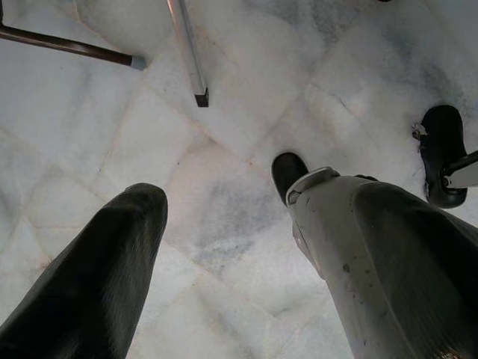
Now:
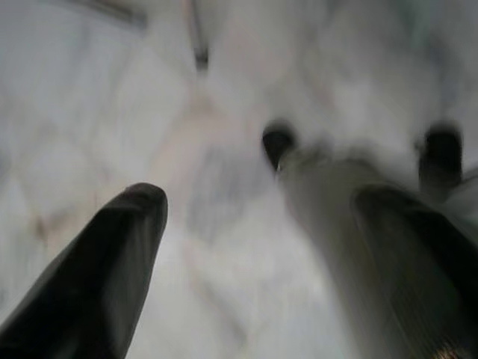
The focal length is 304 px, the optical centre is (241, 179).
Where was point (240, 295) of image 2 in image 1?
[251, 322]
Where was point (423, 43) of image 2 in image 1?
[419, 73]
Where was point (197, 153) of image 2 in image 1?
[202, 189]
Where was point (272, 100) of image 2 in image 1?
[273, 134]
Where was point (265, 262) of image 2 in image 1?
[274, 290]
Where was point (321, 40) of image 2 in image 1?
[319, 74]
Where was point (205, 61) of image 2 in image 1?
[205, 101]
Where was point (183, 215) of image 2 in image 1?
[191, 248]
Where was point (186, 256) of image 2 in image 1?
[196, 288]
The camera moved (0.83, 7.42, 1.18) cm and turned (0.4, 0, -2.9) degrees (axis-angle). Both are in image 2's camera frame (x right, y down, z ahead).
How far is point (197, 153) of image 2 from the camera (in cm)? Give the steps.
In image 1: (202, 189)
Lens distortion: small
Corrected for the turn = (202, 189) rotated by (-0.4, 0, 2.9) degrees = (201, 189)
Shift in y = 189 − 153 = 36 px
Pixels from centre = 189 − 179 = 10 px
Depth = (focal length × move down − pixels from centre × move ahead) / shift = (304 × 7.42 − 10 × 1.18) / 36 = (2255.68 − 11.8) / 36 = 2243.88 / 36 = 62.3 cm
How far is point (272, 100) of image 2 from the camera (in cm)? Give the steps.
In image 1: (273, 134)
Lens distortion: small
Corrected for the turn = (273, 134) rotated by (-0.4, 0, 2.9) degrees = (275, 138)
Shift in y = 138 − 100 = 38 px
Pixels from centre = 138 − 179 = -41 px
Depth = (focal length × move down − pixels from centre × move ahead) / shift = (304 × 7.42 − (-41) × 1.18) / 38 = (2255.68 − (-48.38)) / 38 = 2304.06 / 38 = 60.6 cm
